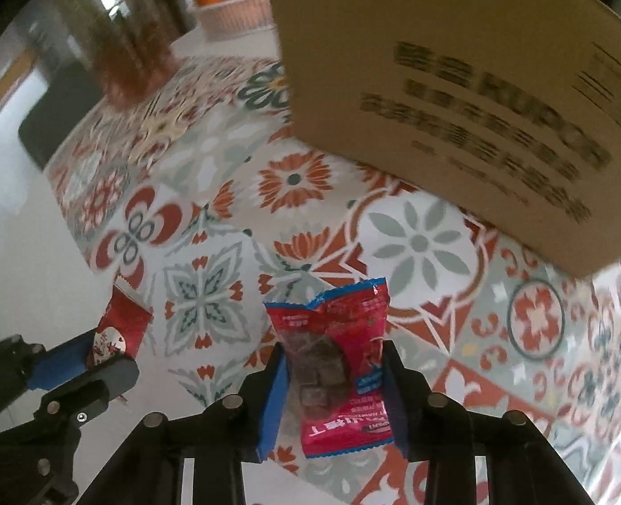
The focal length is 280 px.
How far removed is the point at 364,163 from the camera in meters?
0.17

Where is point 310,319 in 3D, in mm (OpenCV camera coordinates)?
(0, 28, 112)

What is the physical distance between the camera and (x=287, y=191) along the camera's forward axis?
0.596 ft

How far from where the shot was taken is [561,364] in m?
0.11

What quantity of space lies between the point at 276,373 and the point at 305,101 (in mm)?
148

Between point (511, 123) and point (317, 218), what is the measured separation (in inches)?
4.78

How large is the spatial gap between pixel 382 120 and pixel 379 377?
5.04 inches

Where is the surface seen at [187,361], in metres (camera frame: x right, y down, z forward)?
(-0.076, 0.064, 0.146)

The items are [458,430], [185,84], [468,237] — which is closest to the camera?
[458,430]

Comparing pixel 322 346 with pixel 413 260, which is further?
pixel 413 260

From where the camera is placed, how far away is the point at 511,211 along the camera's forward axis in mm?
126

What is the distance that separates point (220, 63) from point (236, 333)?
0.34m

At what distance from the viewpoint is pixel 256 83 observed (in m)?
0.25

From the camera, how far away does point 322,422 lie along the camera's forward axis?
0.11 metres

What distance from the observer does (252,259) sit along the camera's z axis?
0.17m

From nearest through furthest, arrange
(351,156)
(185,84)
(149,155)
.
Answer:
(351,156)
(149,155)
(185,84)

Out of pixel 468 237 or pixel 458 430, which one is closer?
pixel 458 430

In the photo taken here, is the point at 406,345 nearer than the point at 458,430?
No

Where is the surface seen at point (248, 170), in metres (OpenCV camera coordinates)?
(-0.046, -0.061, 0.196)

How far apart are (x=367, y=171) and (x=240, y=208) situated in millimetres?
89

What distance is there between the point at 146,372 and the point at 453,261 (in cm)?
20.8

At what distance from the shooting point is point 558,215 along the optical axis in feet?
0.33

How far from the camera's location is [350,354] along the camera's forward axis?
107mm
